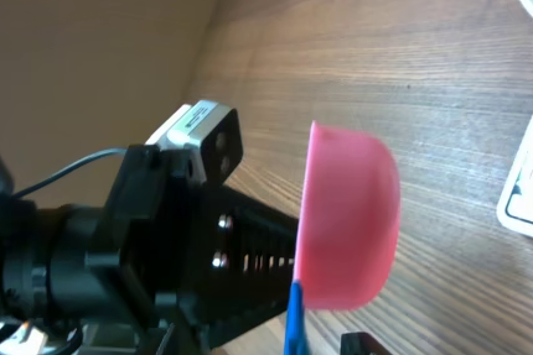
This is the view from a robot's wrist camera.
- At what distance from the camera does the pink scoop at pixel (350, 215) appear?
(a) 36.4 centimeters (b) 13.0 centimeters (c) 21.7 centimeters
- (b) 13.0 centimeters
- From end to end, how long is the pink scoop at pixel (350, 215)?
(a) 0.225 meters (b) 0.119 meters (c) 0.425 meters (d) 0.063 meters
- (d) 0.063 meters
